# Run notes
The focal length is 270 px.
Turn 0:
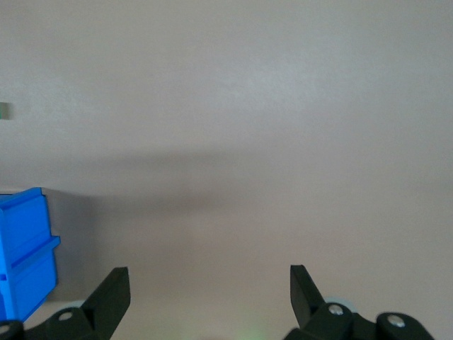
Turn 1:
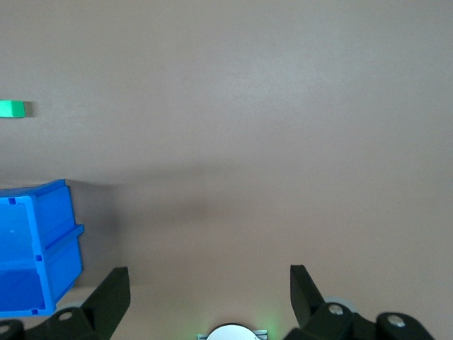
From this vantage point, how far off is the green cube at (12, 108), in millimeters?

roughly 586 mm

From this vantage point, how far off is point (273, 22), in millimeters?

roughly 568 mm

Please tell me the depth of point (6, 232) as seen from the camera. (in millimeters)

roughly 673 mm

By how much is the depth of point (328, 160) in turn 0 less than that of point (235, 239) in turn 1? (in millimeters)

93 mm

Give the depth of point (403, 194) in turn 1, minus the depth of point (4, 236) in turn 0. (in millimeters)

151 mm

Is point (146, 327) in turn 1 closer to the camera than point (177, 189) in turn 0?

no

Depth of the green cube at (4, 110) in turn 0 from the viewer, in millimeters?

roughly 571 mm

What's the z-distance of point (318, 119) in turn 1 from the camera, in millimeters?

roughly 605 mm

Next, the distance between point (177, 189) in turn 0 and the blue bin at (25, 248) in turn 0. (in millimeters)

roughly 319 mm

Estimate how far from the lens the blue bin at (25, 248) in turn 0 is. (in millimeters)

roughly 539 mm

